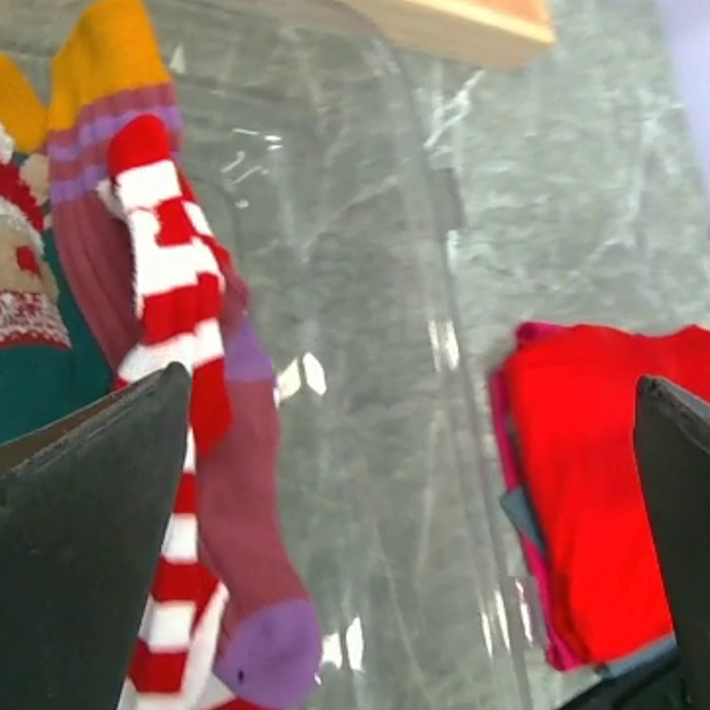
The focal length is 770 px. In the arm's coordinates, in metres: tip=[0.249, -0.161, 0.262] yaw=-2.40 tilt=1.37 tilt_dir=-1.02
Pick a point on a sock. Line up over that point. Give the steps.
Sock: pixel (36, 360)
Where the gripper would land: (16, 510)
Offset right in the image ≈ -0.019 m (measured in the arm's xy plane; from this camera angle, the point appears right of the landing spot)
Offset up in the image ≈ 0.049 m
Image right, in the arm's axes = (cos(yaw), sin(yaw)) = (cos(-2.40), sin(-2.40)) = (-0.737, -0.675)
Image up, in the arm's axes = (-sin(yaw), cos(yaw)) = (0.675, -0.737)
Move = offset right * image right + offset up * image up = -0.019 * (-0.737, -0.675) + 0.049 * (0.675, -0.737) = (0.047, -0.023) m
Goal = tip + move = (0.249, -0.161) + (0.047, -0.023) = (0.296, -0.184) m
Length of the move = sqrt(0.047^2 + (-0.023)^2) = 0.052 m
Lined up before moving (within 0.02 m)? 0.052 >= 0.02, so no
